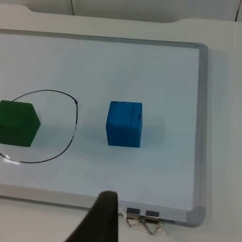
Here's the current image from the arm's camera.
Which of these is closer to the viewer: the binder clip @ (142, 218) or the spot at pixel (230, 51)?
The binder clip @ (142, 218), by the look of it.

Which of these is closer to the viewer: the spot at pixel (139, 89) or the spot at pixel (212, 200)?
The spot at pixel (212, 200), by the look of it.

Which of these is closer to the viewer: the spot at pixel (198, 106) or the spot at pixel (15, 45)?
The spot at pixel (198, 106), by the look of it.

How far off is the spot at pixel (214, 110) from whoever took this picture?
Its depth is about 51.5 centimeters.

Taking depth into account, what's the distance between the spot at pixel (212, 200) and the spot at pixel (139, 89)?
Close to 23.7 centimeters.

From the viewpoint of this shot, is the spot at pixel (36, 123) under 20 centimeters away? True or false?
false

